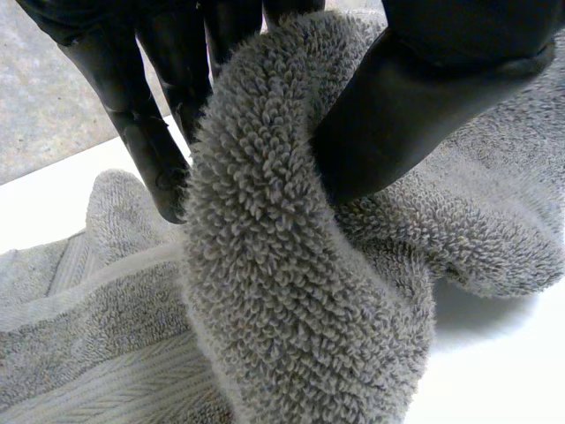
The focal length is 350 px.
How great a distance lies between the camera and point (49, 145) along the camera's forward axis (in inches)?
21.75

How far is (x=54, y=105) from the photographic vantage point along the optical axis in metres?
0.540

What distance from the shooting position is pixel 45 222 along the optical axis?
1.225 ft

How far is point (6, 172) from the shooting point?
529mm

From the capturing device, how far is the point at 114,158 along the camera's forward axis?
1.669 feet

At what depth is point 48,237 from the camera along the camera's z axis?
0.341m

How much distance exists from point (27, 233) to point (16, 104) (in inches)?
10.66

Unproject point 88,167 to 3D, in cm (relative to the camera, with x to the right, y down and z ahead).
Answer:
(-28.3, -6.9, 50.1)

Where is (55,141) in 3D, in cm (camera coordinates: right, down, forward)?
(-36.9, -11.8, 55.6)

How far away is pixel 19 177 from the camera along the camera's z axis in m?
0.541

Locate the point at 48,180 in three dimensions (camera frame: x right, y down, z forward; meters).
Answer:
(-0.335, -0.049, 0.492)

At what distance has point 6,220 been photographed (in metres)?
0.404

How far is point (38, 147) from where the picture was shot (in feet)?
1.785
